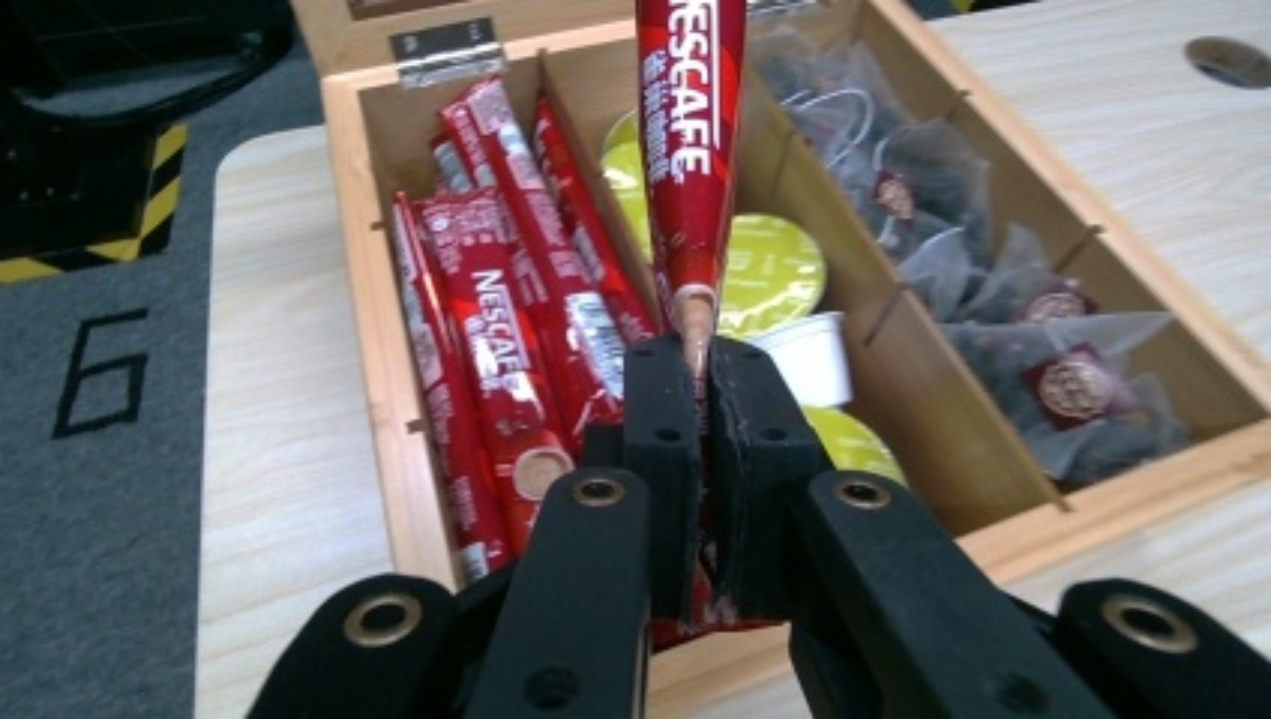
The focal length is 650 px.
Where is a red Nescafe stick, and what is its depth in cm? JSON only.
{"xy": [690, 241], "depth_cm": 11.0}
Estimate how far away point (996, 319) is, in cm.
20.5
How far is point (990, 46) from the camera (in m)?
0.376
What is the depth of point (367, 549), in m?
0.217
